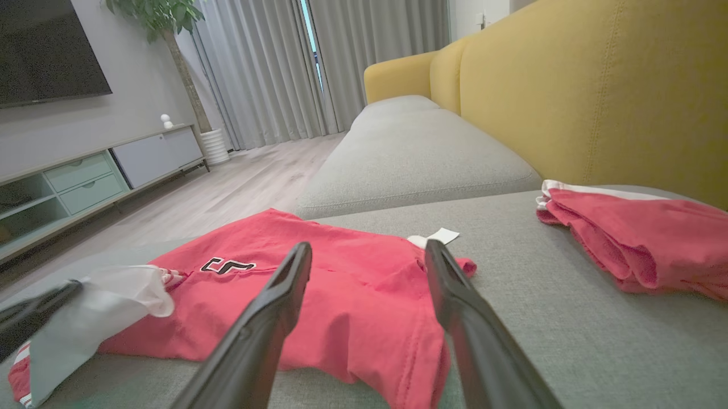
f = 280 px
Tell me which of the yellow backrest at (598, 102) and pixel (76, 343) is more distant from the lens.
the yellow backrest at (598, 102)

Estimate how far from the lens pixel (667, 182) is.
about 0.460 meters

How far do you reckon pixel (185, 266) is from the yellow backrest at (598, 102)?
about 0.643 meters

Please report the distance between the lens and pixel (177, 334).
about 0.234 meters

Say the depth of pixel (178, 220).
about 1.706 meters

